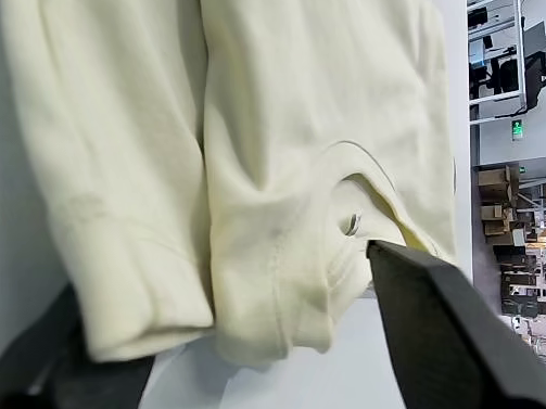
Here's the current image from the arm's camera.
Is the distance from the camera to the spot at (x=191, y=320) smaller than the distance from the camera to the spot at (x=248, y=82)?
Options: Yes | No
Yes

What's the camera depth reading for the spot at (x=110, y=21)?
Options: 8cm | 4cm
8cm

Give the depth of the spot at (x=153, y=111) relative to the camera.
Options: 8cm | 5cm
8cm

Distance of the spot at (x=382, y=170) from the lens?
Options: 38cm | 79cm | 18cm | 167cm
18cm

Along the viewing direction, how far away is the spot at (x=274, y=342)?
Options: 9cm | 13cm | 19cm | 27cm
9cm

